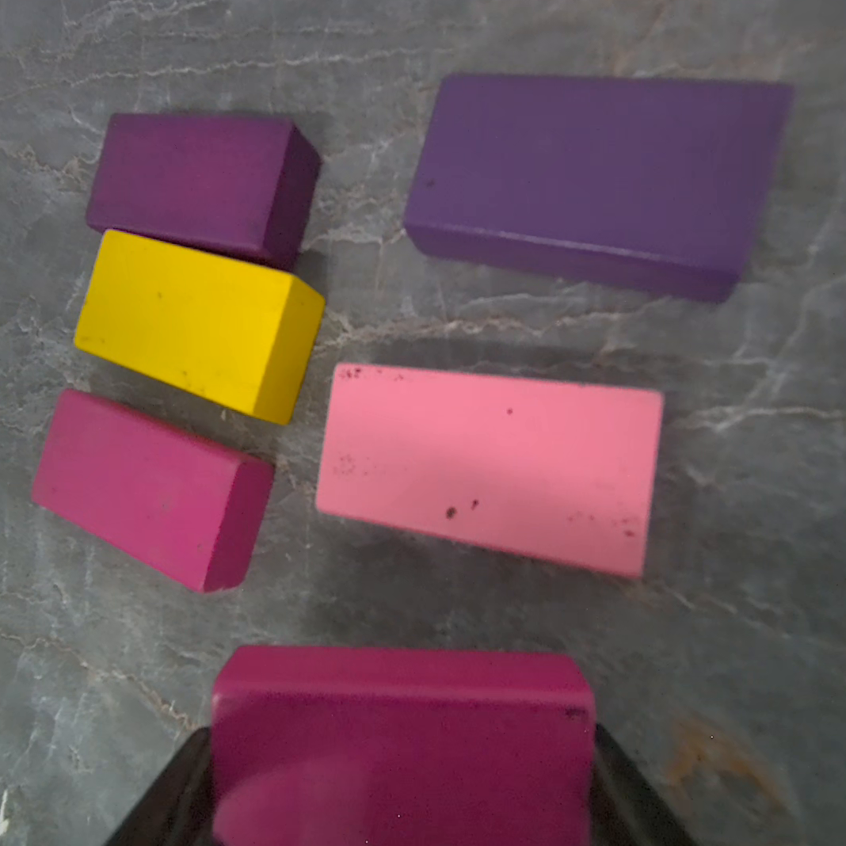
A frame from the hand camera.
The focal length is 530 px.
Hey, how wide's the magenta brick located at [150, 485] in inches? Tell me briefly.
It measures about 1.2 in.
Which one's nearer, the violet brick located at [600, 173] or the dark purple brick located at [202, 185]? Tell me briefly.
The violet brick is nearer the lens.
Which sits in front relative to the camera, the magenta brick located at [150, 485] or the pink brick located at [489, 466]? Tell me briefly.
The nearer one is the pink brick.
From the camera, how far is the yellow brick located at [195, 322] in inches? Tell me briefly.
Its depth is about 4.8 in.
